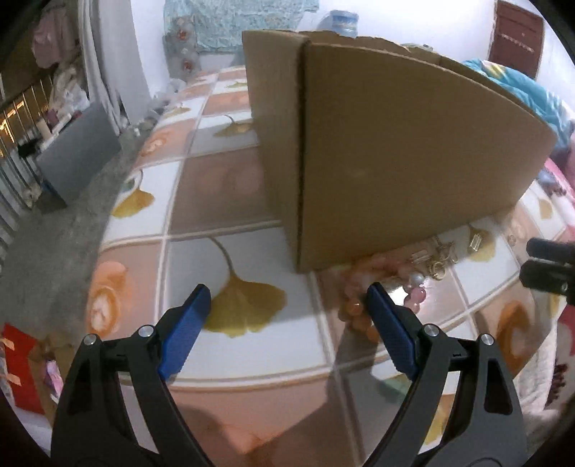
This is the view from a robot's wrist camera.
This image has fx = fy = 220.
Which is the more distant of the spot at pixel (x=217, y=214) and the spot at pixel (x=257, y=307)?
spot at pixel (x=217, y=214)
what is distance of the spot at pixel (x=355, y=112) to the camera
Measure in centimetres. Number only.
5.0
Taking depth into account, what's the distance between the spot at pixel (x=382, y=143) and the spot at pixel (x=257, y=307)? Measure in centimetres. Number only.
10.0
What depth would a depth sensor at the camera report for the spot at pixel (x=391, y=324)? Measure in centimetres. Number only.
7.9
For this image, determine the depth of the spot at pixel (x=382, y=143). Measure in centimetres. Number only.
6.1
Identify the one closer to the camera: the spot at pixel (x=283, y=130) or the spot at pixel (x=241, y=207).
spot at pixel (x=283, y=130)
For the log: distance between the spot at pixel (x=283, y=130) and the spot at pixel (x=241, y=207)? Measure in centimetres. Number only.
9.5
